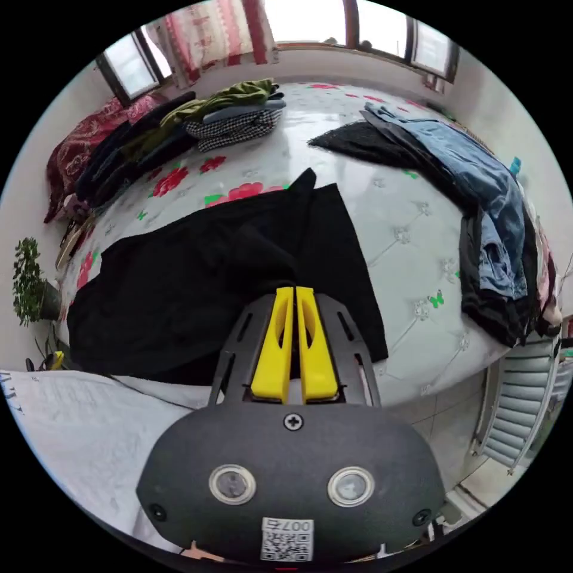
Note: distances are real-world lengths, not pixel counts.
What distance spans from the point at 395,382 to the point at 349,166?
16.98 inches

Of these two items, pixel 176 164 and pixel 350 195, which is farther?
pixel 176 164

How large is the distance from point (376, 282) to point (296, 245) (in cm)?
13.6

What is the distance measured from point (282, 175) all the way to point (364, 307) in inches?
12.27

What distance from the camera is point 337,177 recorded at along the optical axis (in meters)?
0.295

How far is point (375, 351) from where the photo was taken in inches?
7.95

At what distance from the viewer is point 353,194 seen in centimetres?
27.9

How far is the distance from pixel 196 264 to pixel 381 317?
1.020ft

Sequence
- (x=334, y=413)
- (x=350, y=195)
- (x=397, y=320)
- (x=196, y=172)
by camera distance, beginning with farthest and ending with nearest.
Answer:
1. (x=196, y=172)
2. (x=350, y=195)
3. (x=397, y=320)
4. (x=334, y=413)

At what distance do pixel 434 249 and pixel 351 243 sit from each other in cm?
17.1

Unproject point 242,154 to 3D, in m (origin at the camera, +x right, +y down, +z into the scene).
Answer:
(-0.126, -0.380, 0.359)

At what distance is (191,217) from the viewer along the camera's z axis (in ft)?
0.980

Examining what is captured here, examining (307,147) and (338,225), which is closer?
(338,225)

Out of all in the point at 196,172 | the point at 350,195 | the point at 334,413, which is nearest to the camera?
the point at 334,413

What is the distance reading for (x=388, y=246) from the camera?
245 mm

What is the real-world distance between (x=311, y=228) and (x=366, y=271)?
110mm

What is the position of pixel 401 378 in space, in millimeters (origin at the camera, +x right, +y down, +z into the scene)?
(165, 125, 190)

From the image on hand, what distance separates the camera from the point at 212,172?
353 millimetres

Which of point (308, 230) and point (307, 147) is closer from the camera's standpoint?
point (308, 230)

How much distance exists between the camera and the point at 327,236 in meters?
0.255

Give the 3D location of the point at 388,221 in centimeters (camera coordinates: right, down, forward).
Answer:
(18.4, -13.0, 25.7)

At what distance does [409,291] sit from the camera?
222mm

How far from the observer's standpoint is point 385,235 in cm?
25.0
